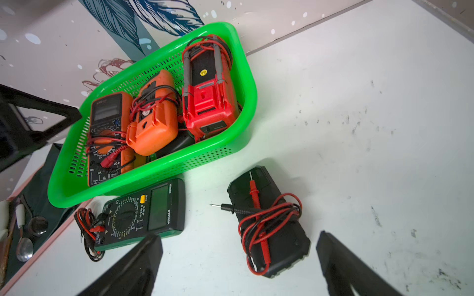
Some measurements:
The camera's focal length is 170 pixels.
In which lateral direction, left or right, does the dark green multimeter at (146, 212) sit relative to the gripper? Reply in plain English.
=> My answer: left.
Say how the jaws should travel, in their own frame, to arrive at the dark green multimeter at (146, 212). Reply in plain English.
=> Go 15.4cm to the left, 12.7cm down and 13.7cm forward.
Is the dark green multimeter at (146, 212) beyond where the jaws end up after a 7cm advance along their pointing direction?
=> Yes
